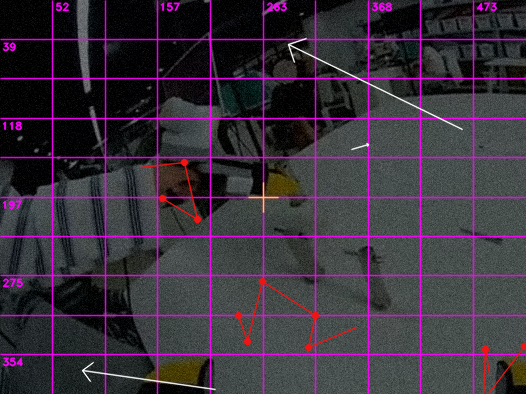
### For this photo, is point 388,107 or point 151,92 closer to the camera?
Point 388,107

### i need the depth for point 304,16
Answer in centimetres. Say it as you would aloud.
Five hundred thirty-six centimetres

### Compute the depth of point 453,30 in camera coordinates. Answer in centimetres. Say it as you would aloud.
Three hundred fifty-nine centimetres

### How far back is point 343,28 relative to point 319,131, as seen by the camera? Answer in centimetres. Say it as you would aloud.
Two hundred eighty-seven centimetres

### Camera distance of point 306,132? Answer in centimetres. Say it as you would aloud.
Two hundred eighteen centimetres

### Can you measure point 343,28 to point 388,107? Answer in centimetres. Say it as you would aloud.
Five hundred sixty-eight centimetres

